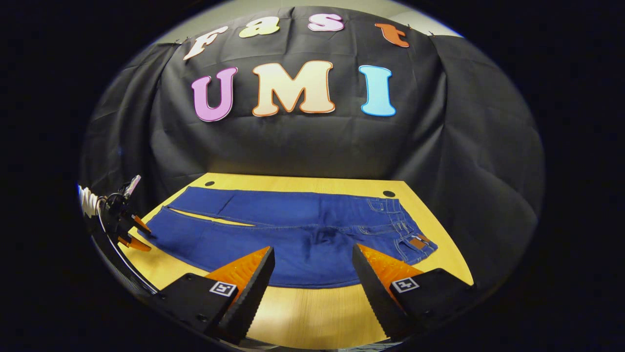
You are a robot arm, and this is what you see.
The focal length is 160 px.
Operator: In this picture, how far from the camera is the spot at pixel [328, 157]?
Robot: That's 68.0 cm.
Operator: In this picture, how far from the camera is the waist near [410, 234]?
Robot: That's 34.4 cm.
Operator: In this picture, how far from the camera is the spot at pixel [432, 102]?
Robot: That's 52.9 cm.
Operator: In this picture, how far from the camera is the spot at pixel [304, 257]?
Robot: That's 30.7 cm.
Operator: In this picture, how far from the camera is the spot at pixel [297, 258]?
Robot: That's 30.5 cm.
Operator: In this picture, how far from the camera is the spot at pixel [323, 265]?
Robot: That's 29.1 cm.
